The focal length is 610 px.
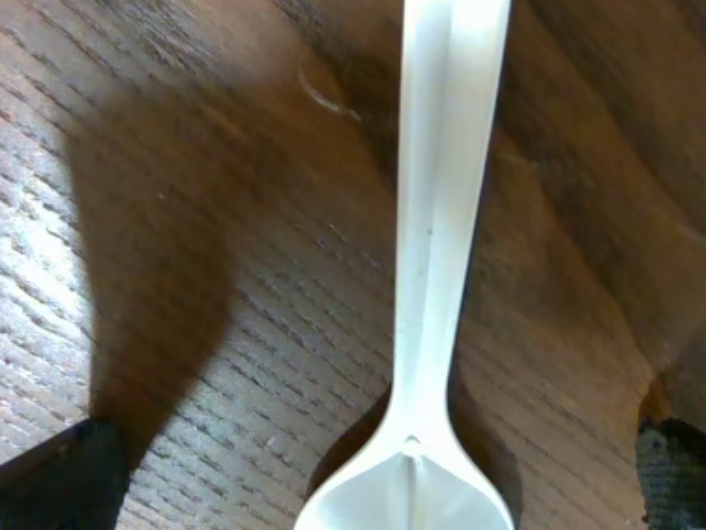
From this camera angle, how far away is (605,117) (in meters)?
0.076

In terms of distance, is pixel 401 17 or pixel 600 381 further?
pixel 600 381

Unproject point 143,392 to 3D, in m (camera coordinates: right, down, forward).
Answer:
(-0.032, 0.019, 0.095)

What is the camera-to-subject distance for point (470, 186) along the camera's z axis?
0.079 meters

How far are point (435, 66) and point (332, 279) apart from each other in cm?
3.2

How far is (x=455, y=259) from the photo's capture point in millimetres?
83

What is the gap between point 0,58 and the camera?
73 mm

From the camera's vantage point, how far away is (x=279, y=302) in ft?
0.288

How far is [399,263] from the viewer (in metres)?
0.084

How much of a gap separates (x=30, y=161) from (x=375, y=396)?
58 mm

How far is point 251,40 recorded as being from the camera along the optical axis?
0.072 m

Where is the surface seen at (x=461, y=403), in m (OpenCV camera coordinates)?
(0.017, 0.022, 0.096)

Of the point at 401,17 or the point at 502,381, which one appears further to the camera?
the point at 502,381

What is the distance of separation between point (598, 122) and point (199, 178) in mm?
52

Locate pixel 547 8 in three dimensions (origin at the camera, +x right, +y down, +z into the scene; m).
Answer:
(0.023, -0.030, 0.070)

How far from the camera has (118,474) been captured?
0.099 meters

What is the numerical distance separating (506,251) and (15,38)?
67 mm

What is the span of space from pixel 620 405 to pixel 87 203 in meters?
0.085

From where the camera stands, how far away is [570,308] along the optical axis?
88 mm

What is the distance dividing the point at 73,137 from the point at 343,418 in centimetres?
5.6
